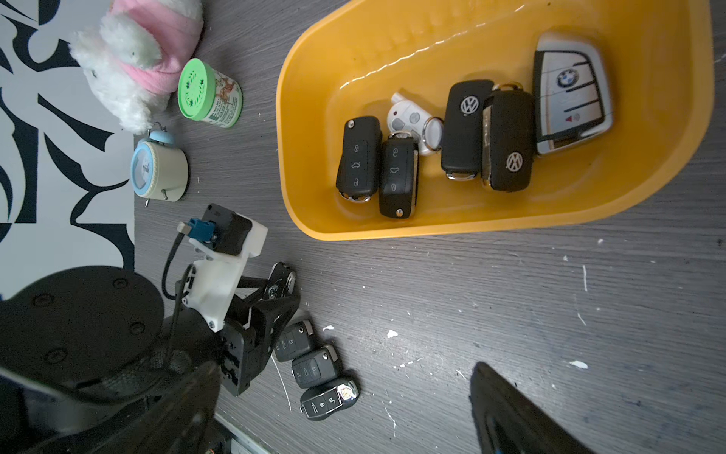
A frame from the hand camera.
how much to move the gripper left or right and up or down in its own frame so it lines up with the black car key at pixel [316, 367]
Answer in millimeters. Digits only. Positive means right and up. (-41, -167)
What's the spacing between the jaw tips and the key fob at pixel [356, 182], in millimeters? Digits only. 156
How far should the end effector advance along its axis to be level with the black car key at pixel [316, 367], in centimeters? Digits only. 12.5
